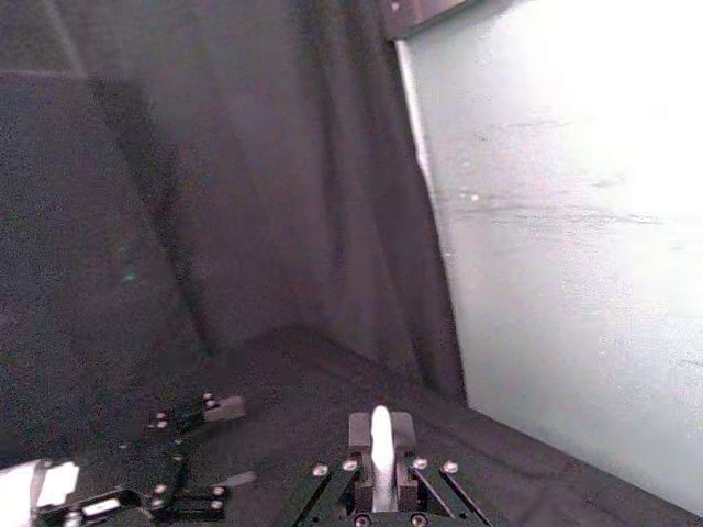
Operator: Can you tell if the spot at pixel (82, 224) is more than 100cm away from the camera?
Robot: No.
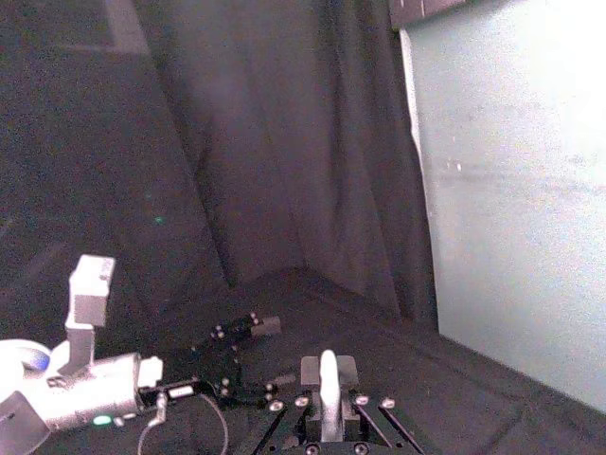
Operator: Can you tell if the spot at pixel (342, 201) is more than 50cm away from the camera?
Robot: Yes.
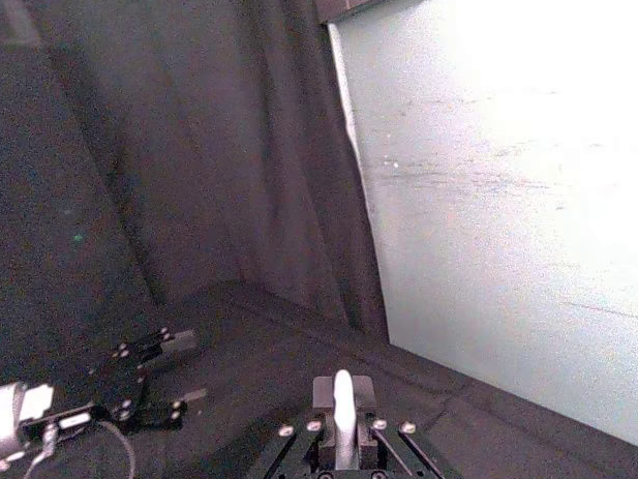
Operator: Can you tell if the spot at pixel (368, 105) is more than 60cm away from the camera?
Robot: Yes.
